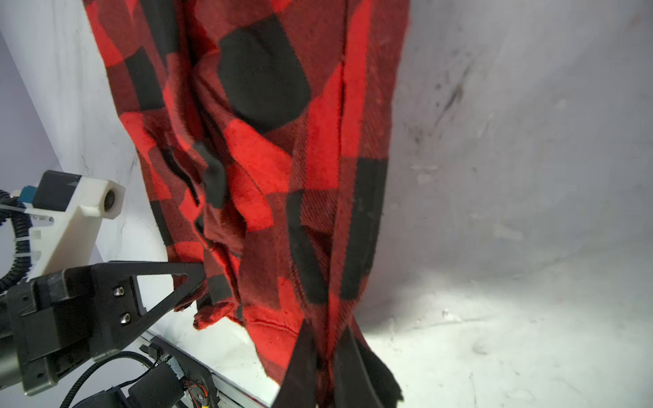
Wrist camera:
From the lens, pixel column 427, row 152 is about 9 cm away.
By my estimate, pixel column 294, row 35 is 9 cm from the camera.
The 3D distance between pixel column 581, row 327 and pixel column 96, row 303 comes to 29 cm.
Pixel column 219, row 16 sits 10 cm from the camera.
The nearer to the camera, of pixel column 581, row 327 and pixel column 190, row 110, is pixel column 581, row 327.
The photo places pixel column 96, row 303 at a depth of 18 cm.
